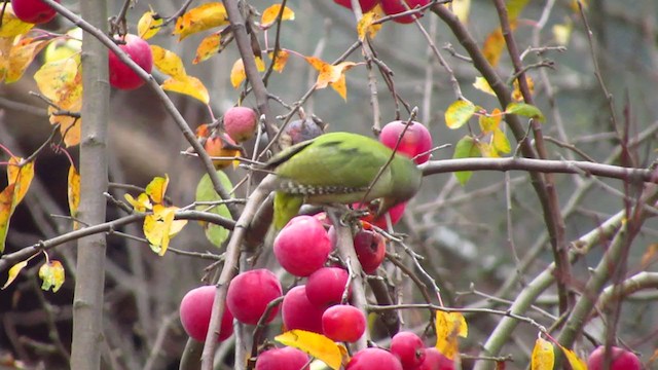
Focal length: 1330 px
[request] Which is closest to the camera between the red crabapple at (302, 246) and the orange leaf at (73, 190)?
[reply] The red crabapple.
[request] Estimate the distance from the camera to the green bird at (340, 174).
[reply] Around 1.46 m.
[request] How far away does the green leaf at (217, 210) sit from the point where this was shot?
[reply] Around 1.60 m.
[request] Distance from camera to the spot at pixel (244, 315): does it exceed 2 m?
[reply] No.
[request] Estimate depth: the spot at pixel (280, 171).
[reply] Around 1.42 m.
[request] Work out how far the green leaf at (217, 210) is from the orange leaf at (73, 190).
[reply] Around 0.17 m.
